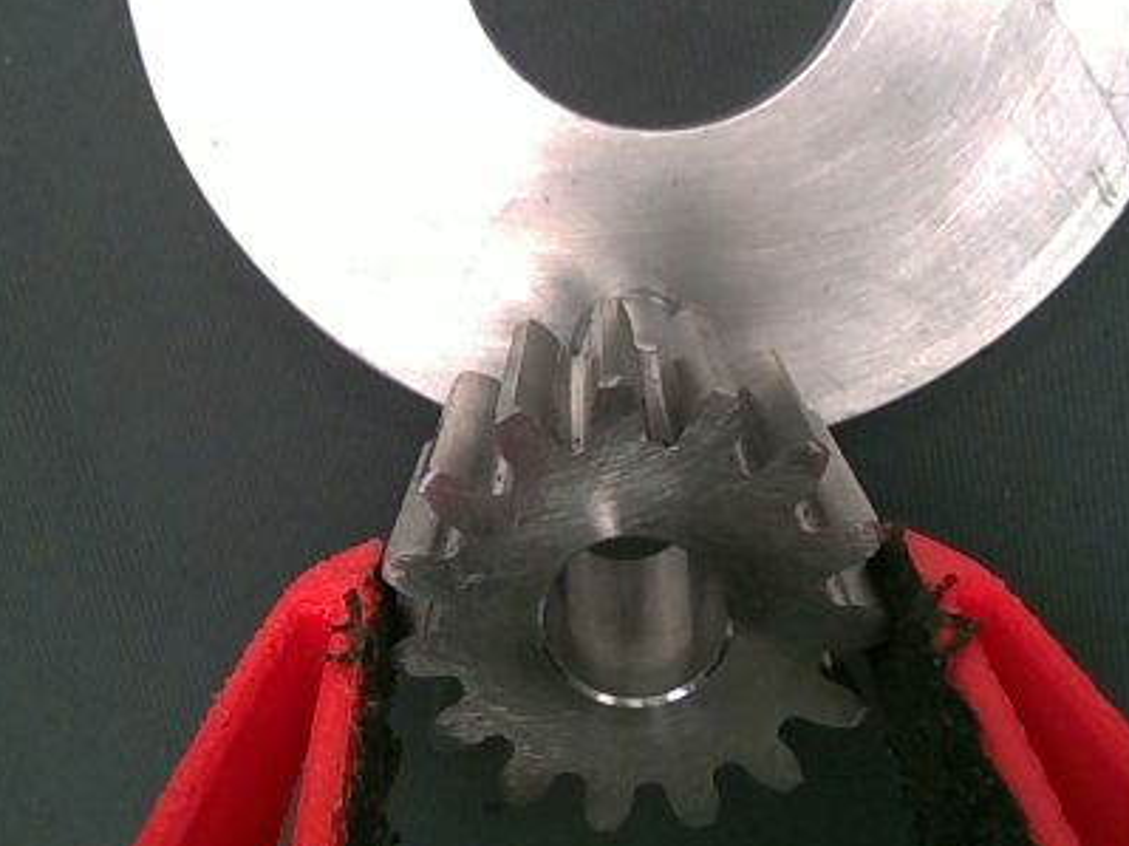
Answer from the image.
Q1. For the gear and the disc, which is farther from the camera?
A1. disc

Q2. For a two-finger grasp, how wide is the gear, in cm? Leave out the unit.
A2. 3.8

